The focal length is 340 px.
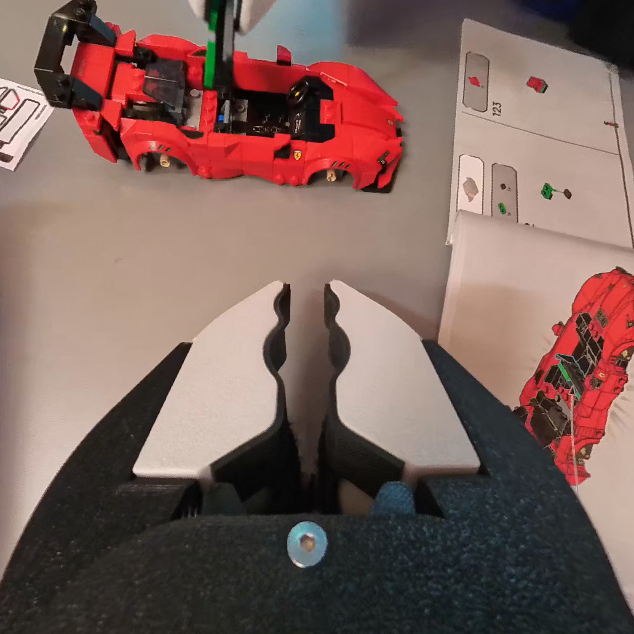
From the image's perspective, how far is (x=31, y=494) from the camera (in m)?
0.14

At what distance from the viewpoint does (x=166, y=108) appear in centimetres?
16.4

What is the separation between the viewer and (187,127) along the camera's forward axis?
0.569ft

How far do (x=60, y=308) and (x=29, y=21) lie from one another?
7.37 inches

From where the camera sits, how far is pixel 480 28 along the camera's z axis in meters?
0.26

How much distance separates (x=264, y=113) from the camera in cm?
18.3

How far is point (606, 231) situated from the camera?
21.7cm

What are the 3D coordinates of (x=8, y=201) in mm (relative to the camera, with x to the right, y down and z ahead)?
(-155, -58, 165)

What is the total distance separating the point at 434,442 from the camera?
0.07 m

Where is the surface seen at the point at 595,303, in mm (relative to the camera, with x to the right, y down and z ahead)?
(145, -7, 181)

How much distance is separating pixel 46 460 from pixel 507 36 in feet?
1.29

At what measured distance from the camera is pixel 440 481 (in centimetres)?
6.3

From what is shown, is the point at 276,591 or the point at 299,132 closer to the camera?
the point at 276,591

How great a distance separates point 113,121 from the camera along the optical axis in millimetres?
151

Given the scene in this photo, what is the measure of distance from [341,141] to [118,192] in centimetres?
12.0

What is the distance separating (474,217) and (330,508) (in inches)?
6.43

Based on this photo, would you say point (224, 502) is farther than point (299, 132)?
No

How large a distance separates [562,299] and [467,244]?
0.06 meters

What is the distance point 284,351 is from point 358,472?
0.178ft

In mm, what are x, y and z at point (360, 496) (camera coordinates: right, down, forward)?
(19, 80, 154)
